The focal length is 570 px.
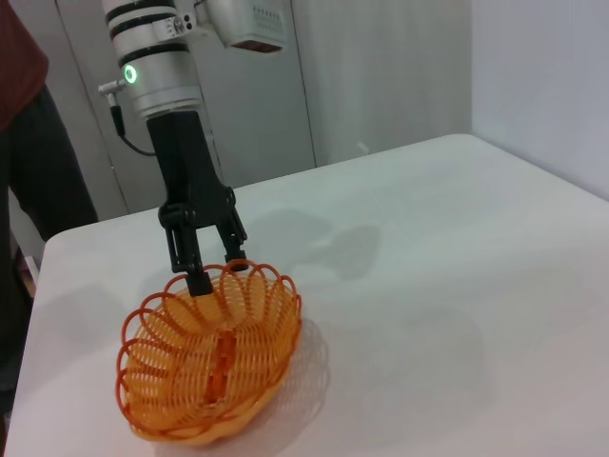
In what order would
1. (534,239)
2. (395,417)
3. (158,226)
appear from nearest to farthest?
(395,417) < (534,239) < (158,226)

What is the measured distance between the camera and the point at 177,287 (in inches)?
23.21

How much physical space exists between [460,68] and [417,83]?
17.0 centimetres

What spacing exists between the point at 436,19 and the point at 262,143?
4.155 feet

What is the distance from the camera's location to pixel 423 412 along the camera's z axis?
0.412 metres

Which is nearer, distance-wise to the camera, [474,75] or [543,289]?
[543,289]

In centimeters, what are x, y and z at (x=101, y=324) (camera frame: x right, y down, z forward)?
(-19.8, 8.9, 54.8)

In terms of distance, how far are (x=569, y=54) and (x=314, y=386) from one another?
0.464 m

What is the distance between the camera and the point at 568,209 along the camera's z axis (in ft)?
2.111

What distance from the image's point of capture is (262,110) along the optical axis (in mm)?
2092

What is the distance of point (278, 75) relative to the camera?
2.024 metres

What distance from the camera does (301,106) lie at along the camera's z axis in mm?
2087

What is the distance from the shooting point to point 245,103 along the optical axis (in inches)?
81.57

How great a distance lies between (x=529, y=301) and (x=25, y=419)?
0.426 meters

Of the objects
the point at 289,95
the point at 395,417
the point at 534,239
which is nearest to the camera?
the point at 395,417

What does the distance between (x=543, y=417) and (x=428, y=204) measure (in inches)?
13.15

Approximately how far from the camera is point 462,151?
823 millimetres

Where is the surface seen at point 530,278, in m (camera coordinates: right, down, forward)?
(0.204, 0.045, 0.540)

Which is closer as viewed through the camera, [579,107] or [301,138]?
[579,107]

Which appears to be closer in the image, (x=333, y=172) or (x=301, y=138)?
(x=333, y=172)

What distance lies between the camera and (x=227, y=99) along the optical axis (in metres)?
2.063

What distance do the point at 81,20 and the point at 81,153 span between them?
1.570 feet

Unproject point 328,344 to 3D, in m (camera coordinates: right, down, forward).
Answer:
(0.015, 0.097, 0.488)
